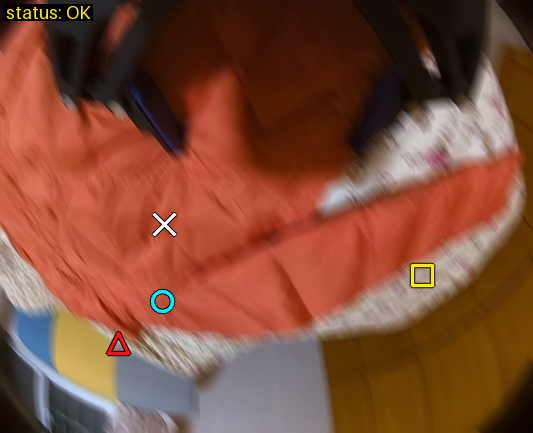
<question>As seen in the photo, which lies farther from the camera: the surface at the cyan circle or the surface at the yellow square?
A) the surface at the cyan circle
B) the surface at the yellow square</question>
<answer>B) the surface at the yellow square</answer>
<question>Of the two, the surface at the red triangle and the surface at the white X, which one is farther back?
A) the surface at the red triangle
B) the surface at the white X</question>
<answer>A) the surface at the red triangle</answer>
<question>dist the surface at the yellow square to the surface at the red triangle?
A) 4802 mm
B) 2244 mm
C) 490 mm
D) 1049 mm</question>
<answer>D) 1049 mm</answer>
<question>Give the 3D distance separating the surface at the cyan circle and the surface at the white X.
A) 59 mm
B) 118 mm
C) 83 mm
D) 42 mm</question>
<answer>B) 118 mm</answer>
